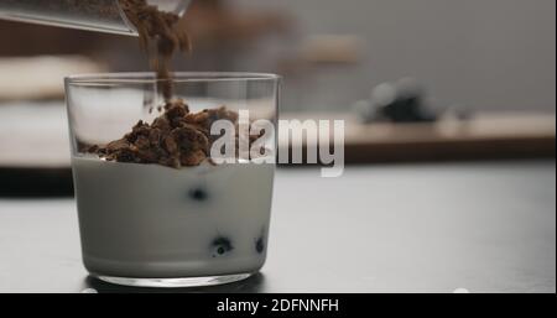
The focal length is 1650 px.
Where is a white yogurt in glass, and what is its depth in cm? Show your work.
Location: (173, 219)
Opposite edges: (79, 217), (267, 222)
Apparent size = sqrt((267 - 79)^2 + (222 - 217)^2) = 188 px
True size: about 7.3 cm
Depth = focal length * true size / apparent size = 1650 * 7.3 / 188 = 64.1 cm
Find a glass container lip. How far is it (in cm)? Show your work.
Location: (176, 77)
Opposite edges: (64, 79), (280, 77)
Apparent size = sqrt((280 - 64)^2 + (79 - 77)^2) = 216 px
True size: about 8.7 cm
Depth = focal length * true size / apparent size = 1650 * 8.7 / 216 = 66.5 cm
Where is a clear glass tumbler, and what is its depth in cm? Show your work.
Location: (172, 197)
Opposite edges: (150, 73), (192, 283)
Apparent size = sqrt((192 - 150)^2 + (283 - 73)^2) = 214 px
True size: about 8.4 cm
Depth = focal length * true size / apparent size = 1650 * 8.4 / 214 = 64.8 cm
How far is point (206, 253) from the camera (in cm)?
63.9
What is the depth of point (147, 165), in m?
0.637
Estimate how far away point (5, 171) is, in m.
0.946
